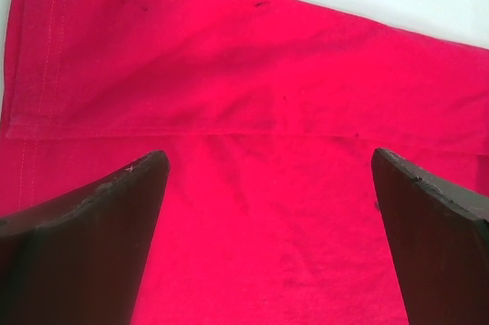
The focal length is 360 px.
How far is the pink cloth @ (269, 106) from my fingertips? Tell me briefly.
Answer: The separation between the fingertips and the pink cloth @ (269, 106) measures 4.6 inches.
